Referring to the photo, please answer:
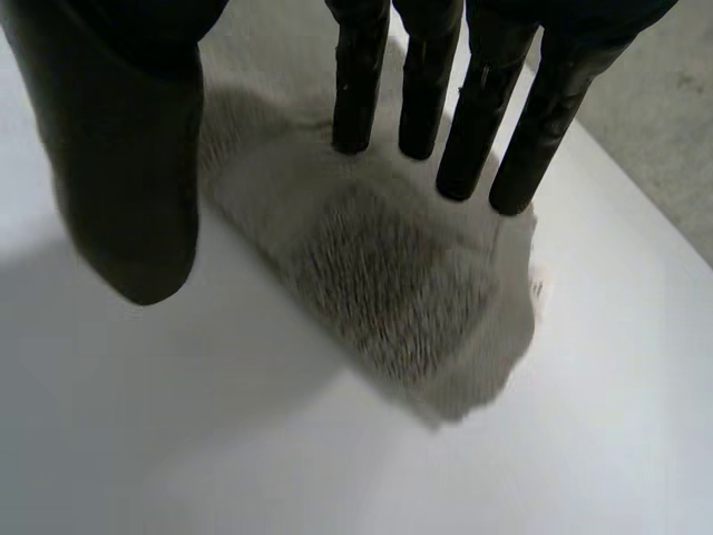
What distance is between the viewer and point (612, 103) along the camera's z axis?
539 mm

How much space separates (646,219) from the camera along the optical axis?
52.2 cm

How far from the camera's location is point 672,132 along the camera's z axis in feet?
1.698

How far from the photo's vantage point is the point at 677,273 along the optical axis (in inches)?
19.55

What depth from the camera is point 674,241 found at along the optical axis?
0.534m

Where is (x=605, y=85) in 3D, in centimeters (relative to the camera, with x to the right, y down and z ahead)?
(31.1, -21.9, 53.4)

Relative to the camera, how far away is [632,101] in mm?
527

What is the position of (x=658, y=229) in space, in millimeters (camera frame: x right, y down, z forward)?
(373, -42, 529)

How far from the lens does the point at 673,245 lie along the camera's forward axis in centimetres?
52.7

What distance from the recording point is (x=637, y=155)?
21.51 inches

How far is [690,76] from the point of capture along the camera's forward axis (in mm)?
489

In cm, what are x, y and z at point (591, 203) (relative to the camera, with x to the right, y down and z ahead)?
(25.1, -6.4, 45.9)
